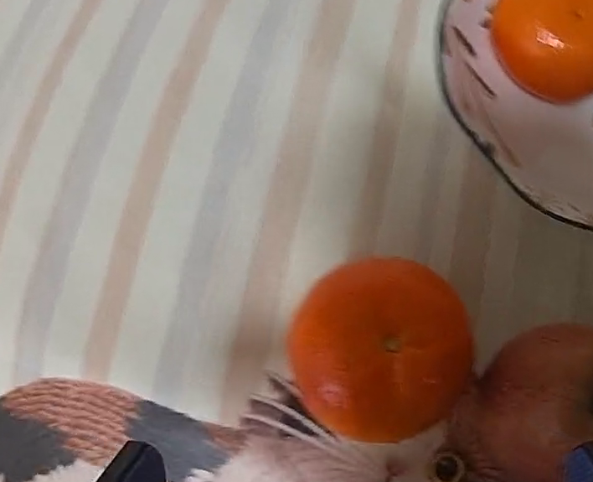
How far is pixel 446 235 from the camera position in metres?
0.212

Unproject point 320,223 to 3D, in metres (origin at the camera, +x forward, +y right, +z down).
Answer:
(0.217, 0.010, -0.007)

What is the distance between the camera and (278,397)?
0.651 feet

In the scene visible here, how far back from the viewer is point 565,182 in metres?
0.203

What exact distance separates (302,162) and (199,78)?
2.75 inches

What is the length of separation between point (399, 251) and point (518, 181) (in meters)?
0.057

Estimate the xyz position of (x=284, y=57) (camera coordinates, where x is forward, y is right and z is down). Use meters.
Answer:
(0.241, -0.008, -0.090)

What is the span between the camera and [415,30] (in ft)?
0.792

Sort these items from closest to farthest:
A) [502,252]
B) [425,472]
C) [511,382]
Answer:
[511,382], [425,472], [502,252]

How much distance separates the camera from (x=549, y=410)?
137 mm

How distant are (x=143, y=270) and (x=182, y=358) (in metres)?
0.042

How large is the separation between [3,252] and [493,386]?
228mm

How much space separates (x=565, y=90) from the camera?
194mm

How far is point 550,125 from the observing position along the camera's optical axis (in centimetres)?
21.5

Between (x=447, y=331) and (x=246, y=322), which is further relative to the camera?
(x=246, y=322)

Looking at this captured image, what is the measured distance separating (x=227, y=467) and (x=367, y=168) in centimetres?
13.9

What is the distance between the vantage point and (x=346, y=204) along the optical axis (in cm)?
21.9

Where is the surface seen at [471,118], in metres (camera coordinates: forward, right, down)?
(0.198, 0.070, -0.051)

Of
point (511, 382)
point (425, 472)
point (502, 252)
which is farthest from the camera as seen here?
point (502, 252)

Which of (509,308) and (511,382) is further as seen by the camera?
(509,308)

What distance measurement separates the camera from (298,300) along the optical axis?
209 mm

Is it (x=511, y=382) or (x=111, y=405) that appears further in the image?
(x=111, y=405)

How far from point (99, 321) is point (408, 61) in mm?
187
